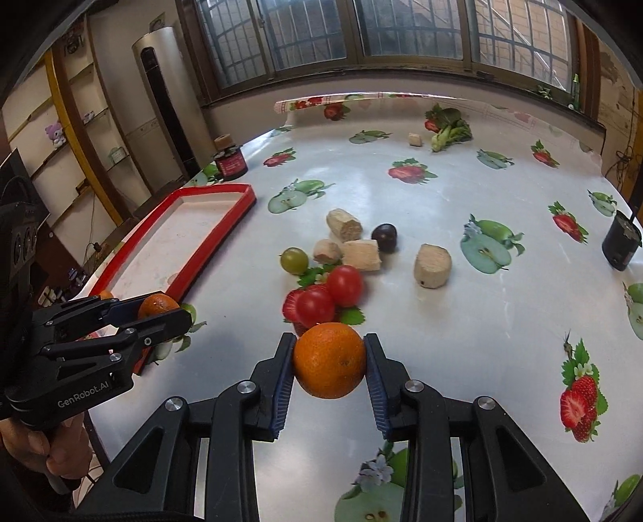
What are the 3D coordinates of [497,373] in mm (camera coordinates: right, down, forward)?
(131, 75, 147)

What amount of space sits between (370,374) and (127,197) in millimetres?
2354

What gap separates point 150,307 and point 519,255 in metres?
0.345

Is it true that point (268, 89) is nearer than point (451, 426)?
No

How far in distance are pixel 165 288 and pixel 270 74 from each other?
176.1 centimetres

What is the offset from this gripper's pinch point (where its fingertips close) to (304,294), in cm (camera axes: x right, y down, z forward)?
(-1.9, -2.2, 6.7)

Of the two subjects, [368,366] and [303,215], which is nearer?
[368,366]

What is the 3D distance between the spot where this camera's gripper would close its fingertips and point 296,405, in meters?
0.073

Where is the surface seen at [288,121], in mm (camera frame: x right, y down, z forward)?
(-113, -445, 606)

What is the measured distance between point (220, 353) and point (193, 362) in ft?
0.107

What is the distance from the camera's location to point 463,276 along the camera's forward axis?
210mm

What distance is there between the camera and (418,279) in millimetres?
207

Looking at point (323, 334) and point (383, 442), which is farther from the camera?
point (383, 442)

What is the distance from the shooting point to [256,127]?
1604 millimetres

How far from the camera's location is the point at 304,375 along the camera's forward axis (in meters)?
0.099

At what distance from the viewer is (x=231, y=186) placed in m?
0.352

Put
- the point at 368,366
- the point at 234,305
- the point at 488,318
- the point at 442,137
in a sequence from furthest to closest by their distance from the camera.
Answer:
the point at 442,137 > the point at 234,305 > the point at 488,318 > the point at 368,366

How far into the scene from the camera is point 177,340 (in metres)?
0.218

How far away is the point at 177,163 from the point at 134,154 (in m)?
0.419

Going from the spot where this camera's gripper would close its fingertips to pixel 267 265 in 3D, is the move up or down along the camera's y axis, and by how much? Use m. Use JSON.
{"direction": "up", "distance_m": 0.048}

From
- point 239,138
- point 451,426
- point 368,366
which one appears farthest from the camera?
point 239,138

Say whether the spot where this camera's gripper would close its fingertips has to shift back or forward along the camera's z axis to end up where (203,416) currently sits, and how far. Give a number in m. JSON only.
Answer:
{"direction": "back", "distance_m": 0.067}

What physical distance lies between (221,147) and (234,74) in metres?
1.921

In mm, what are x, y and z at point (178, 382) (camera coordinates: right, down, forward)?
(-141, 99, 187)

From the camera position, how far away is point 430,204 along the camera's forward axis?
0.932 ft

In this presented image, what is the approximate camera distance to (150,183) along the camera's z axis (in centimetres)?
164.5

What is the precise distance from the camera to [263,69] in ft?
4.386
